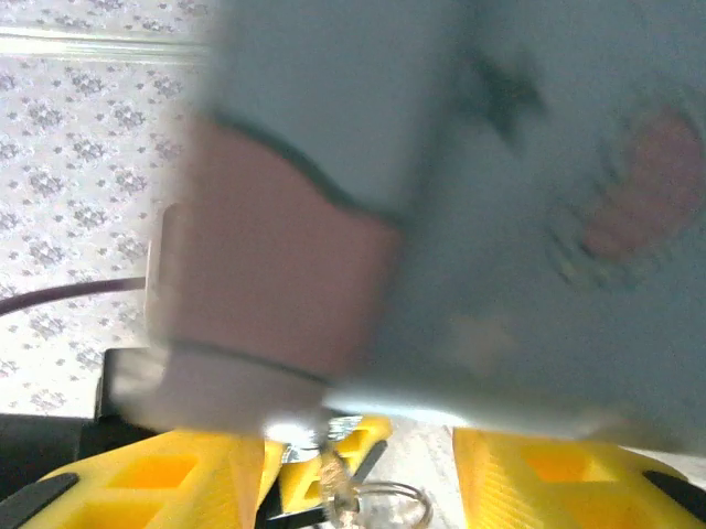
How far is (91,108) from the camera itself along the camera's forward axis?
0.71 metres

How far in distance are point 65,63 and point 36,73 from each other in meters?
0.05

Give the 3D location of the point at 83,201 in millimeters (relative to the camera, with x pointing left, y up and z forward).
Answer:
(444, 103, 697)

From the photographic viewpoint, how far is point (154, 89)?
28.91 inches

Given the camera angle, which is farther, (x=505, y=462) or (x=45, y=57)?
(x=45, y=57)

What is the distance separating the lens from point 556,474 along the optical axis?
7.2cm

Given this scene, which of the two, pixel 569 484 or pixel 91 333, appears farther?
pixel 91 333

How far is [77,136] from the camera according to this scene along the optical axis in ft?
2.31

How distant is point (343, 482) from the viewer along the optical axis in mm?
96

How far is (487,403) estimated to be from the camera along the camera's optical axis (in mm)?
68

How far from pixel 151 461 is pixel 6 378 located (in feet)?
2.47

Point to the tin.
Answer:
(530,198)

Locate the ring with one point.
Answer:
(386,509)

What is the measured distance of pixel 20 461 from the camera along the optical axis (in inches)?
6.98

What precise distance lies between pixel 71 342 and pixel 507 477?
2.509 feet

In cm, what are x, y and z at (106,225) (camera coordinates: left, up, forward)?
(40.7, 6.3, 70.1)

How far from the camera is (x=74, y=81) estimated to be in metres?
0.71

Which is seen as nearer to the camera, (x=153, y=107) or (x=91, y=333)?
(x=91, y=333)

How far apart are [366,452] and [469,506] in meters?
0.04
